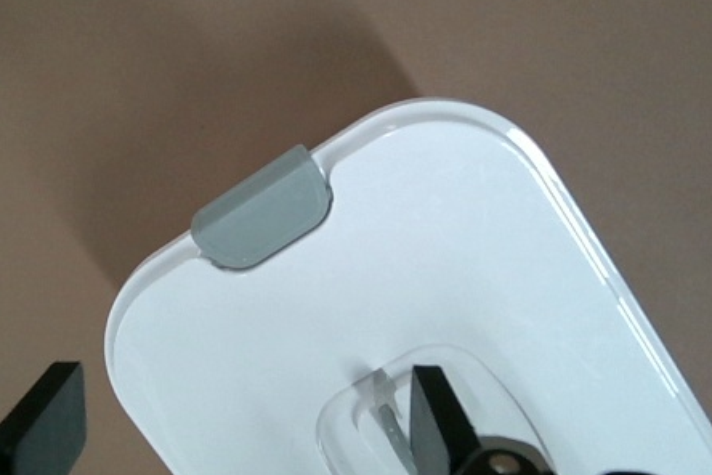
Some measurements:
1. Ignoring left-right and up-down, how far ahead of the fingers along the gripper's axis is the grey latch?
4.4 inches
2. How far sideways must you move the gripper to be aligned with the lid?
Right 3.4 inches
3. How much do the fingers need to go left or right to get in line with the grey latch?
Right 0.4 inches
4. Tell me the up/down offset of the lid relative to the end effector's line of sight in the wrist image.
Up 0.5 inches
5. Along the tool's pointing axis, how far past the tip is the lid?
4.6 inches
